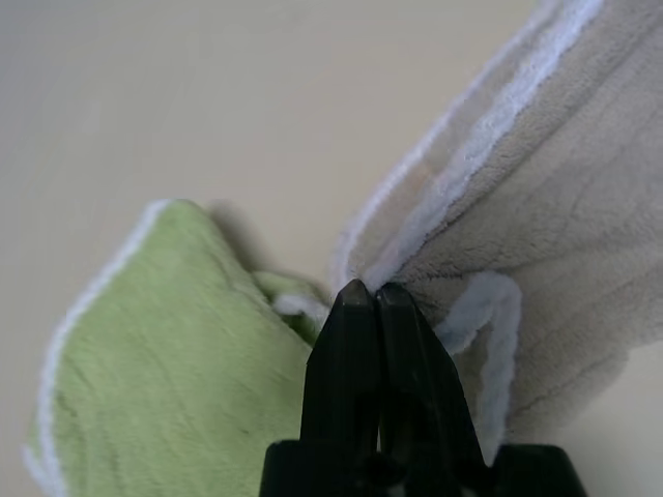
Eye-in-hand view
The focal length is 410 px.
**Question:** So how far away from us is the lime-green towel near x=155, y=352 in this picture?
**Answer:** 16.1 cm

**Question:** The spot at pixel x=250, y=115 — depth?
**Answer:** 25.2 cm

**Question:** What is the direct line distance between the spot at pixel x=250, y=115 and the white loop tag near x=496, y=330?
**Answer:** 19.3 cm

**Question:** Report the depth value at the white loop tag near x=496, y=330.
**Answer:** 13.4 cm

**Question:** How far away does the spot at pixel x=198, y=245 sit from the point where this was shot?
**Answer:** 17.6 cm

